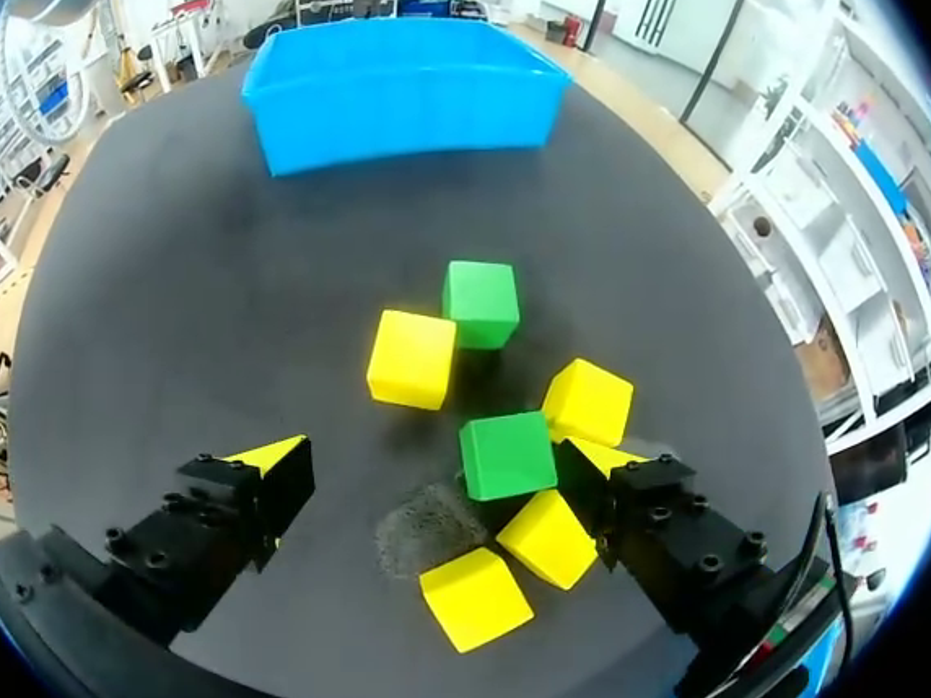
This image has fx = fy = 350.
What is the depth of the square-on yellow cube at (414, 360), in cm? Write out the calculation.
True size ≈ 2.9 cm
Endpoints: (372, 353), (449, 366)
Size in pixels = √((449 − 372)² + (366 − 353)²) = 78 px
Distance from the camera = focal length × true size ÷ size in pixels = 350 × 2.9 ÷ 78 = 13.0 cm
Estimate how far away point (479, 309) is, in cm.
13.9
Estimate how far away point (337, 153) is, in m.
0.21
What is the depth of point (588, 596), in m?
0.11
